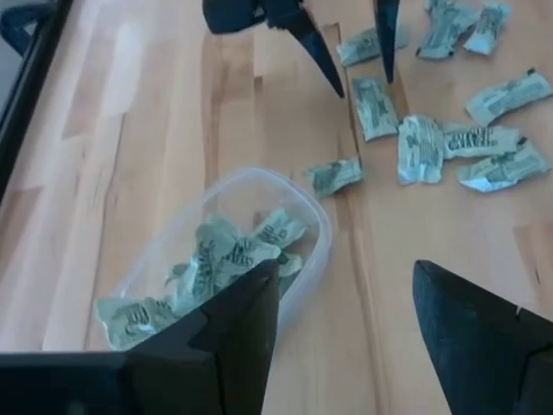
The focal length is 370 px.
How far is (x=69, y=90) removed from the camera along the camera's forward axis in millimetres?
446

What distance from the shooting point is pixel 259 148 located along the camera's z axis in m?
0.318

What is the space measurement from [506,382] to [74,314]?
32.0cm

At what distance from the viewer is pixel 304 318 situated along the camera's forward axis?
0.792 ft

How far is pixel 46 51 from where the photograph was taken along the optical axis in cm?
48.5

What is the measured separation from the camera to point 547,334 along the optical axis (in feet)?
0.192

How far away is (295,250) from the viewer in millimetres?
261

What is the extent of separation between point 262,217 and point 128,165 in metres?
0.153

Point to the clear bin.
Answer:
[225, 259]

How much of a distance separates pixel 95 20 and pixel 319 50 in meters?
0.363

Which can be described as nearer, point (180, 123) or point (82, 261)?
point (82, 261)

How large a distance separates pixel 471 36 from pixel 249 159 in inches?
8.09

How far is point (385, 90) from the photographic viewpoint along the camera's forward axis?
30.0cm

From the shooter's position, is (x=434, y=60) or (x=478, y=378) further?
(x=434, y=60)

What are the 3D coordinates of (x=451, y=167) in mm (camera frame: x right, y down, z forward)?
(122, -28, 251)

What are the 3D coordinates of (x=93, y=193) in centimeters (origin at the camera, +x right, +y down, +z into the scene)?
(-16.6, -1.3, 36.0)

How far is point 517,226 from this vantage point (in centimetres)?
21.9

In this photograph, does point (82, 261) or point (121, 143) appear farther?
point (121, 143)
